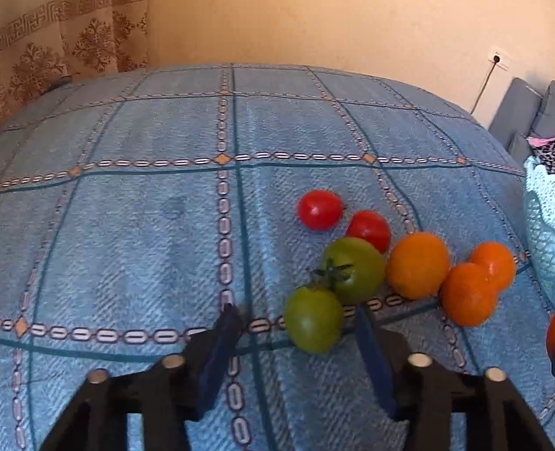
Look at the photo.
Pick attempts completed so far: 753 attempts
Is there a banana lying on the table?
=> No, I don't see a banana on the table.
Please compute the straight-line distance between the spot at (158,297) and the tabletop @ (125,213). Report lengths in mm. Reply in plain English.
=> The spot at (158,297) and the tabletop @ (125,213) sit about 67 millimetres from each other.
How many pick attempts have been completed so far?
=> So far, 753 pick attempts have been completed.
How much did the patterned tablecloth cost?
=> I can't tell the tablecloth's price from a photo.
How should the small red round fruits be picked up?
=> Grip them gently and close the fingers slowly, since they could be squashed or roll away.
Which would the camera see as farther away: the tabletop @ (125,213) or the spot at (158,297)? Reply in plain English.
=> Comparing the spot at (158,297) and the tabletop @ (125,213), the more distant object is the tabletop @ (125,213).
